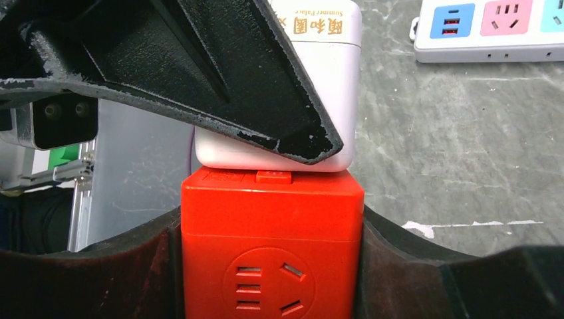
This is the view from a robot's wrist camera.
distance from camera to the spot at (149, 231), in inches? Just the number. 3.4
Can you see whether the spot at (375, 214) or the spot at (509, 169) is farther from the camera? spot at (509, 169)
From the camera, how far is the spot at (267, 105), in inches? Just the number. 3.3
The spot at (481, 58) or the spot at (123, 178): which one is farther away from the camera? spot at (123, 178)
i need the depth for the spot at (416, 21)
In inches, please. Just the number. 12.6
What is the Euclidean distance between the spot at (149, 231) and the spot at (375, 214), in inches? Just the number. 3.0
